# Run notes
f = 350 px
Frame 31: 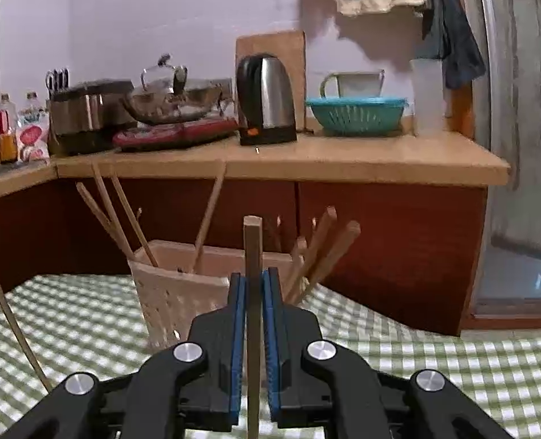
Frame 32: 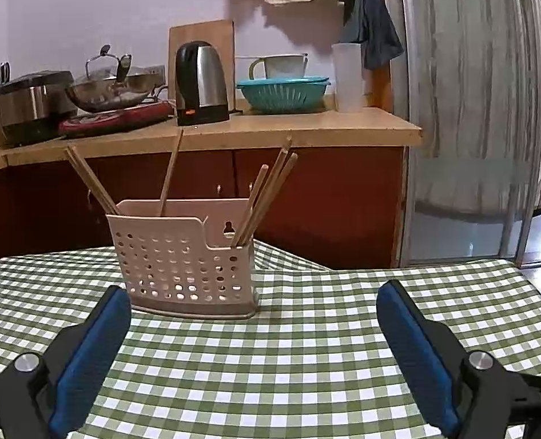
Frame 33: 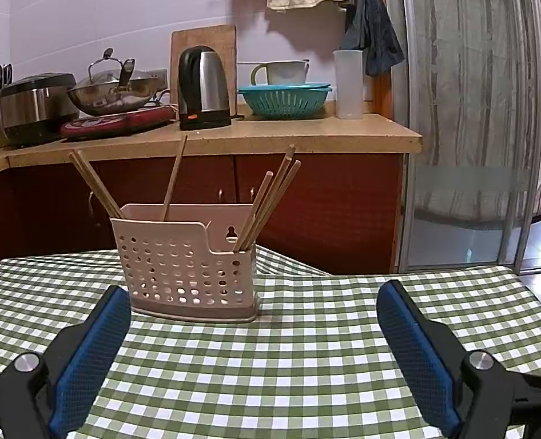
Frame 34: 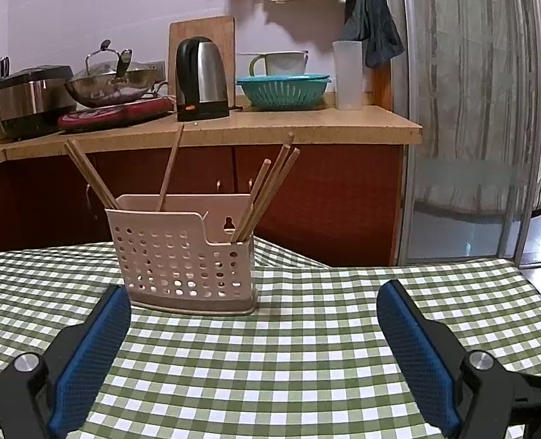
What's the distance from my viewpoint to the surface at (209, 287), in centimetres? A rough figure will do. About 43 cm.
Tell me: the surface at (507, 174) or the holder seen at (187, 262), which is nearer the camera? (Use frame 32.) The holder seen at (187, 262).
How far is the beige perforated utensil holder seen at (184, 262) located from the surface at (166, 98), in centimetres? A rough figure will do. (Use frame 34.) About 87 cm.
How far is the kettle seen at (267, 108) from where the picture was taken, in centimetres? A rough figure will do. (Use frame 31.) About 81 cm.
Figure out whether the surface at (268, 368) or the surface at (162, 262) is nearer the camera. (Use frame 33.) The surface at (268, 368).
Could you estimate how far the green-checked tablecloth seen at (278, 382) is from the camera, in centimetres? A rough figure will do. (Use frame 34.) About 34 cm.
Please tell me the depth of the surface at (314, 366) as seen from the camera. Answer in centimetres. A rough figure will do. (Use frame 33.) About 37 cm.
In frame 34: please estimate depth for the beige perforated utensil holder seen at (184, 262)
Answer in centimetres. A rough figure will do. About 42 cm.
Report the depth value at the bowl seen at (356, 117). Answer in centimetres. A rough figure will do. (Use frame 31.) About 86 cm.
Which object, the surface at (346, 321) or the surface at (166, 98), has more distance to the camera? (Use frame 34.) The surface at (166, 98).
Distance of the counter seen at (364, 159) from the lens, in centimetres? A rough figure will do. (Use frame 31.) About 61 cm.
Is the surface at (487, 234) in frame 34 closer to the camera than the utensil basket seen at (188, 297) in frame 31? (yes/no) No.
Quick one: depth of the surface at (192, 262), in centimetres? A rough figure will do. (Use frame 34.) About 42 cm.
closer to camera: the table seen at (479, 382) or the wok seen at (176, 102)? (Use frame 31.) The table.
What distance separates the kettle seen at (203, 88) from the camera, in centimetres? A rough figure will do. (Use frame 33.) About 87 cm.
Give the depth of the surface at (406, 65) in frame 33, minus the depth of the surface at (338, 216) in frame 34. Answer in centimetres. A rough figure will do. 44 cm.
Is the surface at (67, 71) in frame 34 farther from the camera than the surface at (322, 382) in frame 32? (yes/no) Yes.
